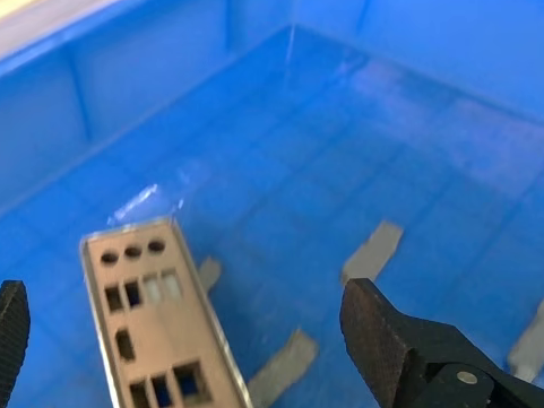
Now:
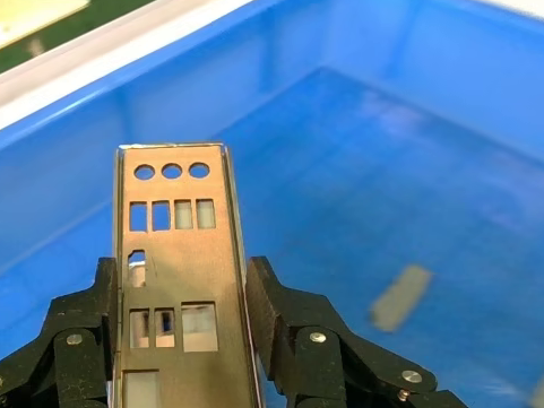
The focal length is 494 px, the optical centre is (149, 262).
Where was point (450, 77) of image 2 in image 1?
[421, 29]
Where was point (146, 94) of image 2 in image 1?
[97, 52]
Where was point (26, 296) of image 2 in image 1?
out of view
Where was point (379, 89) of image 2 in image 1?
[349, 47]
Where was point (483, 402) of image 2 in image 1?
hidden
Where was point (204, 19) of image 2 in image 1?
out of view
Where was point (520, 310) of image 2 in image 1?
[497, 265]
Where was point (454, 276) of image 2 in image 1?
[427, 233]
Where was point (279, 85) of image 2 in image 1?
[245, 45]
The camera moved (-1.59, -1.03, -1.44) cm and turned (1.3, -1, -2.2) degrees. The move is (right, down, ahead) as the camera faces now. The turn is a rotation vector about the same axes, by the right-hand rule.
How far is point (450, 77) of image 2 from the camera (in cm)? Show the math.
Match in image 1: (421, 29)
Lens distortion: small
Corrected for the turn = (421, 29) rotated by (-1.3, 1, 2.2) degrees = (438, 51)
Parallax in y = 51 - 77 = -26 px
Pixels from centre = 51 - 262 = -211 px
Depth = (focal length * move down - pixels from centre * move ahead) / parallax = (494 * (-1.03) - (-211) * (-1.44)) / (-26) = (-508.82 - 303.84) / (-26) = -812.66 / (-26) = 31.3 cm
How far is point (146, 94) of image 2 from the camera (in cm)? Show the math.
Match in image 1: (97, 52)
Lens distortion: small
Corrected for the turn = (97, 52) rotated by (-1.3, 1, 2.2) degrees = (114, 64)
Parallax in x = 114 - 146 = -32 px
Pixels from centre = 114 - 149 = -35 px
Depth = (focal length * move right - pixels from centre * move ahead) / parallax = (494 * (-1.59) - (-35) * (-1.44)) / (-32) = (-785.46 - 50.4) / (-32) = -835.86 / (-32) = 26.1 cm
